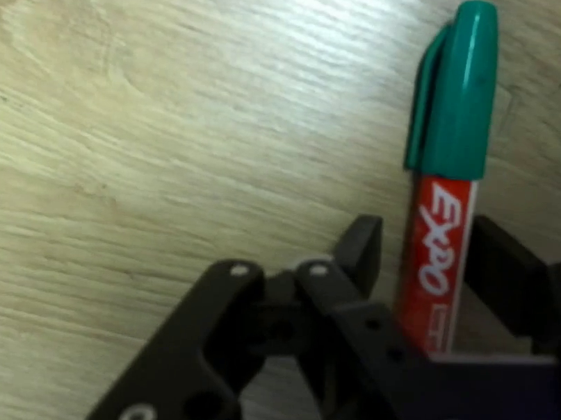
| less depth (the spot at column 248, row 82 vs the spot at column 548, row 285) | spot at column 548, row 285 |
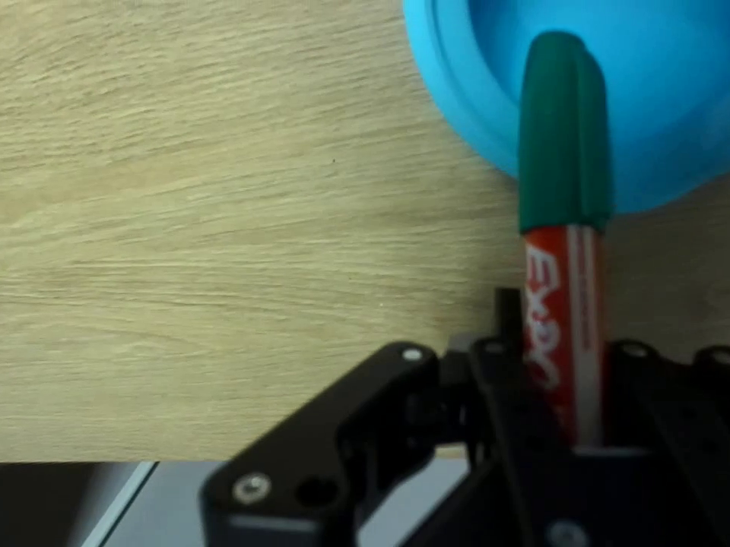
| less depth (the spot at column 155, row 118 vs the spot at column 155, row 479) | spot at column 155, row 118 |
